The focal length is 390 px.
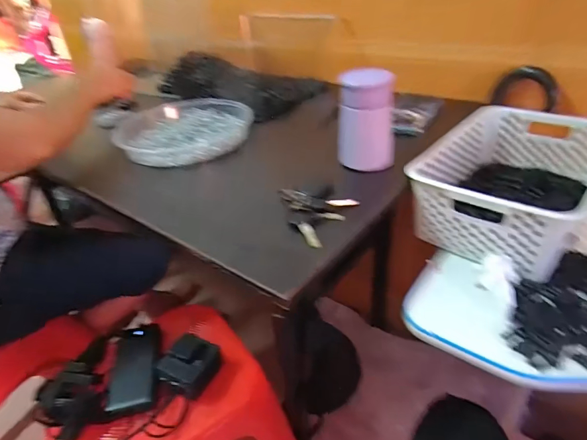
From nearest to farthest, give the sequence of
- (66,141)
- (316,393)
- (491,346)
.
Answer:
(491,346), (66,141), (316,393)

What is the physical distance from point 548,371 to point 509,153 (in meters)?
0.440

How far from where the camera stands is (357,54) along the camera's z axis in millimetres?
879

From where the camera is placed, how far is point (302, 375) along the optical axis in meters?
0.818

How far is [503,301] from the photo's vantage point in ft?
1.470

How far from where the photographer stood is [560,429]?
3.717 ft

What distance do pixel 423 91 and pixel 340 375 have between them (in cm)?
60.1

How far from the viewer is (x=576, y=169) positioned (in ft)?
2.115

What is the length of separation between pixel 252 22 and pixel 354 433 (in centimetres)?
102.2

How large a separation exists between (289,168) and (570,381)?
0.554 meters

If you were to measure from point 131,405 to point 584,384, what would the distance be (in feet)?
1.899

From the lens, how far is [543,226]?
43.3 centimetres

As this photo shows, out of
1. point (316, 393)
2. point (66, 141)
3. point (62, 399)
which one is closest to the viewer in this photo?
point (62, 399)

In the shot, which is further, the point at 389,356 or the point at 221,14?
the point at 221,14

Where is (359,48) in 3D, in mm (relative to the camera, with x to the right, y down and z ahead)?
(147, -384, 868)

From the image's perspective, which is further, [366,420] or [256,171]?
[366,420]

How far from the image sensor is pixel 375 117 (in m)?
0.532

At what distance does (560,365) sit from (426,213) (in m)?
0.229

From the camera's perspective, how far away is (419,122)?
2.135 feet

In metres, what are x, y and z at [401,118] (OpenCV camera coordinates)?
(0.192, -0.181, 0.694)

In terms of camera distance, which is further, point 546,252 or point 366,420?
point 366,420

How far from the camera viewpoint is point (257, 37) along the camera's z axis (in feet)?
3.347

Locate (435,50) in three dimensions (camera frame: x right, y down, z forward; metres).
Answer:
(0.268, -0.319, 0.733)
